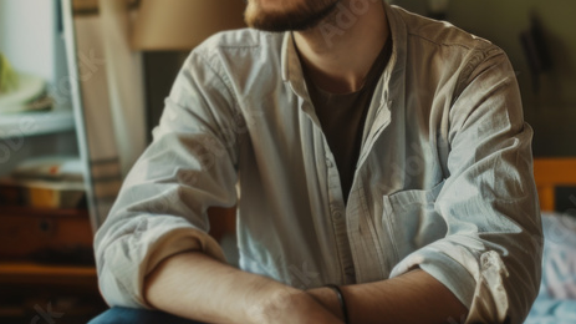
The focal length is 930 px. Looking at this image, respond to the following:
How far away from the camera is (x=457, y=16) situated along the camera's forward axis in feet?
9.58

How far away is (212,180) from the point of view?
1.37 meters

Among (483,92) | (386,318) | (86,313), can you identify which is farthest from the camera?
(86,313)

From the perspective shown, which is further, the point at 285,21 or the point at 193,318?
the point at 285,21

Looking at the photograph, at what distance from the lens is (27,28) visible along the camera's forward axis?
289 cm

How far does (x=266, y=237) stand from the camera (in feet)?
4.82

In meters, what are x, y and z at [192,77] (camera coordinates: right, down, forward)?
(-0.15, -0.13, 1.47)

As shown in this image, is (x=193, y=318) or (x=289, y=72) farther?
(x=289, y=72)

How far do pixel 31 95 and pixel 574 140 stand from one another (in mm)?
1666

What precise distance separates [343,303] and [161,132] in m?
0.45

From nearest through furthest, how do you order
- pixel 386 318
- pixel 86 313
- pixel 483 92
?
pixel 386 318, pixel 483 92, pixel 86 313

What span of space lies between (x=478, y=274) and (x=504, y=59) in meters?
0.41

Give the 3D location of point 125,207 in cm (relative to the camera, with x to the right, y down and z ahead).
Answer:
(-22, 6, 129)

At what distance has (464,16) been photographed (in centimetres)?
291

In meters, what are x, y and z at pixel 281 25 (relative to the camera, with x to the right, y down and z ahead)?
(-0.01, -0.22, 1.45)

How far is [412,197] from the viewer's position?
138 cm

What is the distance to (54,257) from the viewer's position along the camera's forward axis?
2.40 meters

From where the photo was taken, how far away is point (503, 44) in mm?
2902

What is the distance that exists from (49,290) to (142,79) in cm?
68

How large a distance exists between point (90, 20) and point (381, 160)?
1.41m

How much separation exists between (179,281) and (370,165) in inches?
15.2

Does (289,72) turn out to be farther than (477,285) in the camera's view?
Yes

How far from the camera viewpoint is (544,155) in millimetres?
2908
